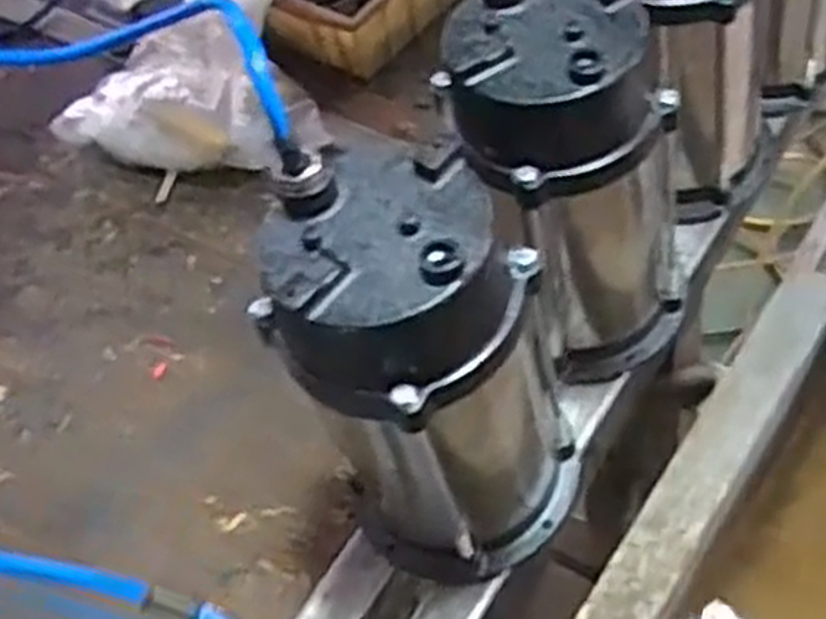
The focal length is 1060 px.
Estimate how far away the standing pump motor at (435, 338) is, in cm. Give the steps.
Edge pixels: (314, 158), (530, 557)
Real span ≈ 24.9 cm
Apparent span = √((530 − 314)² + (557 − 158)²) = 454 px
Depth = focal length × real span / apparent span = 1060 × 24.9 / 454 = 58.1 cm
